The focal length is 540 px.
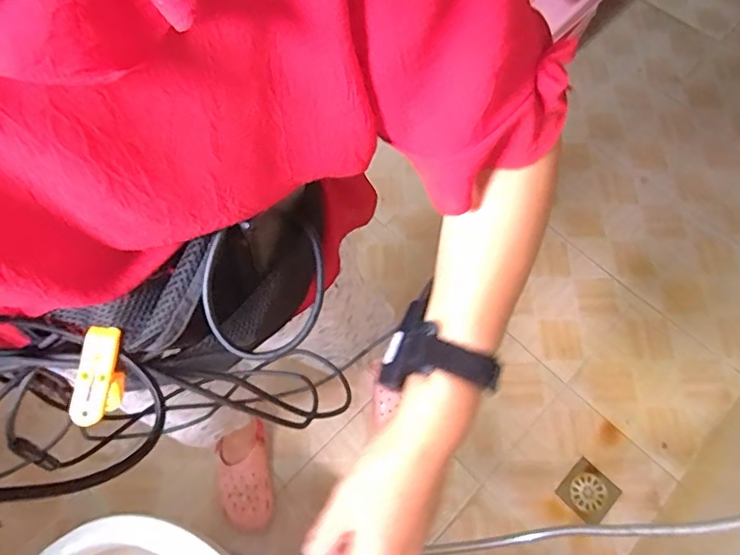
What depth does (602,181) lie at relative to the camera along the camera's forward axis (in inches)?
55.53

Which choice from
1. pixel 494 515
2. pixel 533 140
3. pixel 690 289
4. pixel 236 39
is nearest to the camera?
pixel 236 39

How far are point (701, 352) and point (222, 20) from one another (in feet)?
4.359

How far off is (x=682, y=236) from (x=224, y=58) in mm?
1396

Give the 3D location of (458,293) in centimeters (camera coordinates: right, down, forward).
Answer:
(5.8, 1.0, 34.9)

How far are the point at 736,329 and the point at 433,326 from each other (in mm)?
1197

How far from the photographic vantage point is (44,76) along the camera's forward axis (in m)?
0.185

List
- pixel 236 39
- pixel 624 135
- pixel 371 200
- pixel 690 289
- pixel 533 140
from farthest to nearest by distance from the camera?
pixel 624 135 → pixel 690 289 → pixel 371 200 → pixel 533 140 → pixel 236 39

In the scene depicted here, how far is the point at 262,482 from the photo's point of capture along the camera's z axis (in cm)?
113.0

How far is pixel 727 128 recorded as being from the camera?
1.468m

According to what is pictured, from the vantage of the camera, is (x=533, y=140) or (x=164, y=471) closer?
(x=533, y=140)

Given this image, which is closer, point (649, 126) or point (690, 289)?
point (690, 289)

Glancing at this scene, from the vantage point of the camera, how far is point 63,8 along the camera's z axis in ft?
0.594

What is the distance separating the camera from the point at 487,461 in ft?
3.890

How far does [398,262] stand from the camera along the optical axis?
4.334 ft

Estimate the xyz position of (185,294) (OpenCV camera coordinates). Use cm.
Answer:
(-10.9, 0.9, 32.8)

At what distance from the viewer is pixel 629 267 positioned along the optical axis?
1323 millimetres

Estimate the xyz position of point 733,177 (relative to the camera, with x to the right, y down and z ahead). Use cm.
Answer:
(100.9, -27.9, 142.4)

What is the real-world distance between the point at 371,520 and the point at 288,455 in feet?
2.962

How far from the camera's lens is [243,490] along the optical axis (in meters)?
1.127

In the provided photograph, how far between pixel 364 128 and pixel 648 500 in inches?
45.11

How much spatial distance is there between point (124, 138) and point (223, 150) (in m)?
0.047
